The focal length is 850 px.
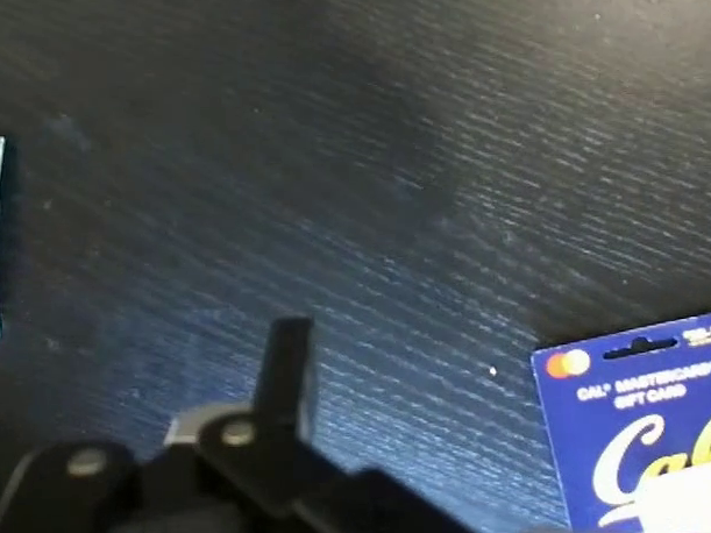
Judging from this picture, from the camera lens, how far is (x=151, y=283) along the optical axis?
0.374m

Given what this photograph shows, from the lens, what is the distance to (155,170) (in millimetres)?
357

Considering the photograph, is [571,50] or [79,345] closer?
[571,50]

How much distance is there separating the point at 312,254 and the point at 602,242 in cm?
12.2

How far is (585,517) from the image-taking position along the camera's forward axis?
394 mm

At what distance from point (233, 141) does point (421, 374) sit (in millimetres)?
130

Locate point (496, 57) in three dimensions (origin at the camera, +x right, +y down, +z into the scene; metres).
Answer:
(0.055, -0.081, 0.330)

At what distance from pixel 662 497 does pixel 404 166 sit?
19.5 centimetres

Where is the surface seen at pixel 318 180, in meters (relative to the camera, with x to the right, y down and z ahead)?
(-0.015, -0.035, 0.353)

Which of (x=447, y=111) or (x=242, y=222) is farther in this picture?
(x=242, y=222)

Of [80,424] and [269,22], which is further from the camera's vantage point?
[80,424]

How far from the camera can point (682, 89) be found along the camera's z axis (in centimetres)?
32.8

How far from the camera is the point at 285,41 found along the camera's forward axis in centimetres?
33.5

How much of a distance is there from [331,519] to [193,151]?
0.281 meters

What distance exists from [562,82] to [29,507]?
278 mm

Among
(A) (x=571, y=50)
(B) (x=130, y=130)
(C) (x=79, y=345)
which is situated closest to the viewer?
(A) (x=571, y=50)

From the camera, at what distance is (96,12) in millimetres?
338

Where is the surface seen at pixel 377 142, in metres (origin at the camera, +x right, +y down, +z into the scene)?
(0.009, -0.050, 0.345)

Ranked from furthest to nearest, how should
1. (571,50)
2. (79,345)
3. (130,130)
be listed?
(79,345), (130,130), (571,50)

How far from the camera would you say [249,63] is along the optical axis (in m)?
0.339

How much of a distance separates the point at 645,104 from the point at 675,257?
6.6cm

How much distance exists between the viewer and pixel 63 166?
36.0 centimetres

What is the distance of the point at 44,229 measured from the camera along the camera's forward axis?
37.0 centimetres
